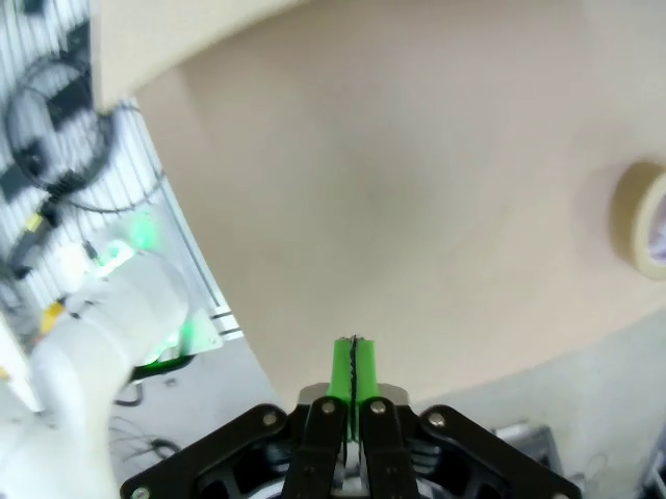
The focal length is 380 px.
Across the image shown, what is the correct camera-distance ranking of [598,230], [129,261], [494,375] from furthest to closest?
1. [129,261]
2. [494,375]
3. [598,230]

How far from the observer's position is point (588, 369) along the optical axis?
1.40 meters

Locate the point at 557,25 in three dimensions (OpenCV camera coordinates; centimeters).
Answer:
(19.4, -20.2, 24.1)

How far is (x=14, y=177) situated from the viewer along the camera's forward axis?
45.4 cm

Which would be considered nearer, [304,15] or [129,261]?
[304,15]

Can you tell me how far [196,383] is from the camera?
1.54 metres

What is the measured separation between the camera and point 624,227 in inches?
10.98

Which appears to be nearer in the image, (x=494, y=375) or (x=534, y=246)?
(x=534, y=246)

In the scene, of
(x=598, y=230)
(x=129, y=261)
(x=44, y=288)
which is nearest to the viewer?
(x=598, y=230)

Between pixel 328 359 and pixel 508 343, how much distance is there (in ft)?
0.63

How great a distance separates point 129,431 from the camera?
1733 millimetres

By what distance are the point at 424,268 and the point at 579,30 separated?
0.27 meters

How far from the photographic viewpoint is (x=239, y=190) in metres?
0.32

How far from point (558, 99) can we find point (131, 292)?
20.06 inches

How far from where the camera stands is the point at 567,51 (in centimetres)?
24.9

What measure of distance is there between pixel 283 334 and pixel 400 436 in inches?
11.55

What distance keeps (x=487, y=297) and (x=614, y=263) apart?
0.15 metres

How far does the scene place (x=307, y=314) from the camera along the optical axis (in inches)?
14.27

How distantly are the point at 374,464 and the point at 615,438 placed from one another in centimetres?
247.6

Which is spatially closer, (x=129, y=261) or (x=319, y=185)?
(x=319, y=185)

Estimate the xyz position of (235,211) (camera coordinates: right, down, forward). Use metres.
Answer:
(-0.087, -0.041, 0.325)

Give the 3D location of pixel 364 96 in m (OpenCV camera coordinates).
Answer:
(0.025, -0.129, 0.282)

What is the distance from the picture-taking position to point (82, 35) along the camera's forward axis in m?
0.37
